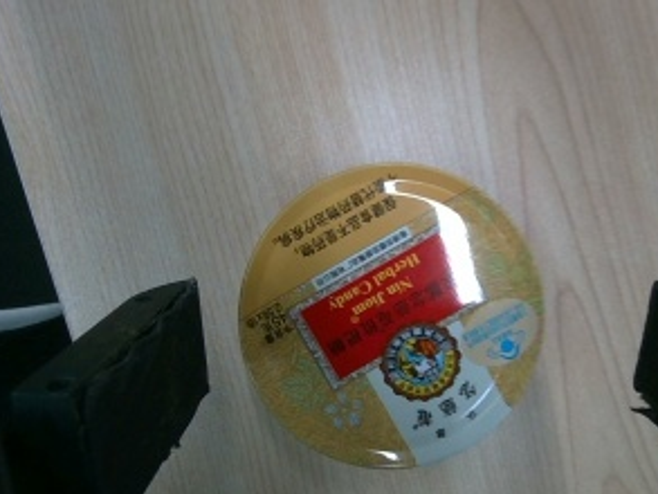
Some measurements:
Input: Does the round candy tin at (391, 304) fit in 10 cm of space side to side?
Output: yes
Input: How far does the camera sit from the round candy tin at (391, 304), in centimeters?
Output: 11.0 cm
